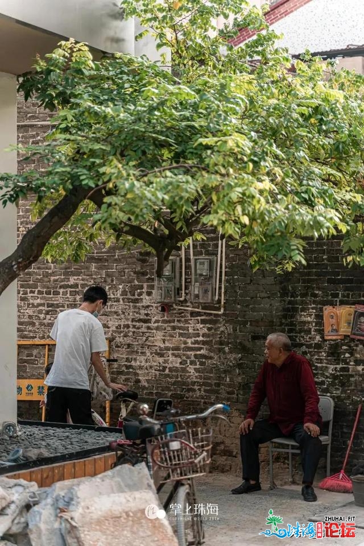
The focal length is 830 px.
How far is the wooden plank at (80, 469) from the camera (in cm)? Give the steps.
Edge pixels: (80, 460), (80, 477)
True span ≈ 13.0 cm
Apparent span = 477 − 460 = 17 px
Distance = focal length × true span ÷ apparent span = 830 × 13.0 ÷ 17 = 634.7 cm
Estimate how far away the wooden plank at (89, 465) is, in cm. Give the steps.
Edge pixels: (90, 458), (91, 476)
True span ≈ 13.7 cm
Apparent span = √((91 − 90)² + (476 − 458)²) = 18 px
Distance = focal length × true span ÷ apparent span = 830 × 13.7 ÷ 18 = 631.7 cm
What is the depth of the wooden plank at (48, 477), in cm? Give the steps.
Edge pixels: (48, 466), (48, 486)
True span ≈ 14.6 cm
Apparent span = 486 − 466 = 20 px
Distance = focal length × true span ÷ apparent span = 830 × 14.6 ÷ 20 = 605.9 cm
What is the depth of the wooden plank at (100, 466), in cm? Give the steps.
Edge pixels: (100, 455), (99, 474)
True span ≈ 14.0 cm
Apparent span = √((100 − 99)² + (474 − 455)²) = 19 px
Distance = focal length × true span ÷ apparent span = 830 × 14.0 ÷ 19 = 611.6 cm
